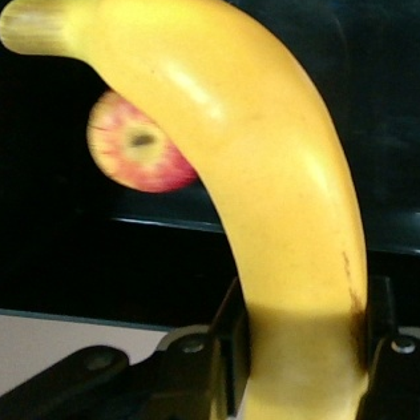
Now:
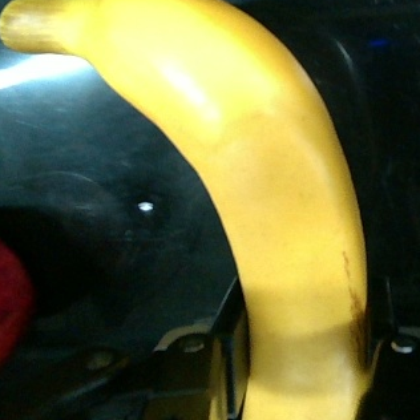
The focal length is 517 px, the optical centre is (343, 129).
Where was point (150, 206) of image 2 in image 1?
hidden
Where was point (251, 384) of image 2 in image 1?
moved
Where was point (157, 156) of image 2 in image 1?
[320, 54]
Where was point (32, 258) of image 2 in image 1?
hidden
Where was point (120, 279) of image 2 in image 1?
hidden
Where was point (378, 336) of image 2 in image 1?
on the gripper
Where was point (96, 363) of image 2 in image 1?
on the gripper
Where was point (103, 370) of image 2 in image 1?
on the gripper
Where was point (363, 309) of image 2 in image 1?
on the gripper
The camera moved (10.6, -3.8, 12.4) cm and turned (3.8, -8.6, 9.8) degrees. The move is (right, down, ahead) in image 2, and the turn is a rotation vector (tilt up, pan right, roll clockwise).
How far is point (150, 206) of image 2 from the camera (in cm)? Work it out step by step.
Same point in image 1: hidden, so can't triangulate
Depth by eye ≈ 21.6 cm
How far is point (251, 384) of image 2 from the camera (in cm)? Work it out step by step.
Same point in image 1: it moved, so can't triangulate
Depth by eye ≈ 13.7 cm
